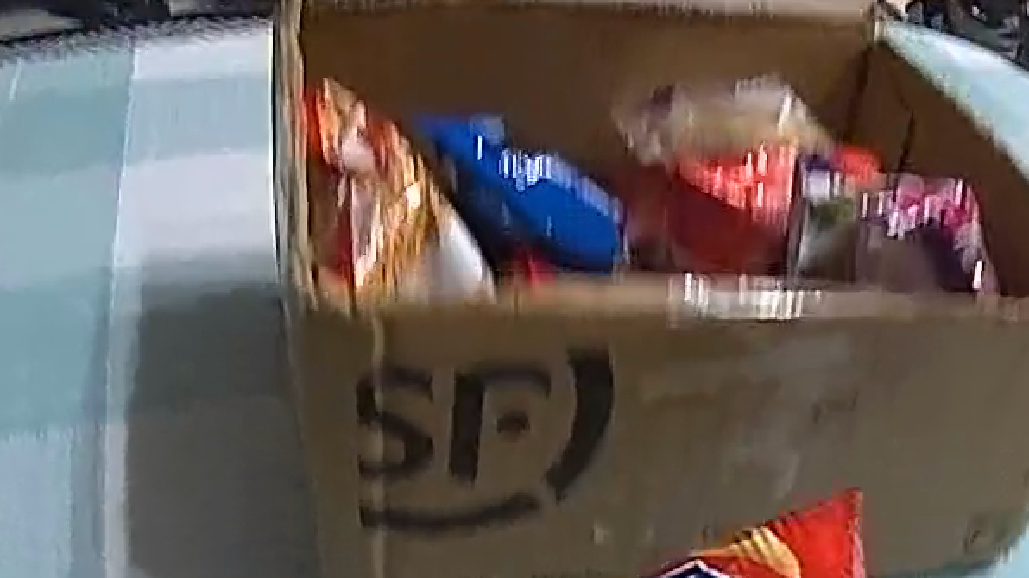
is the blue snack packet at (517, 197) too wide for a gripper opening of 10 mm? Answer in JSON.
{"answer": true}

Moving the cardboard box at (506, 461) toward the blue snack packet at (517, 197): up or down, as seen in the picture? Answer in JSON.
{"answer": "up"}

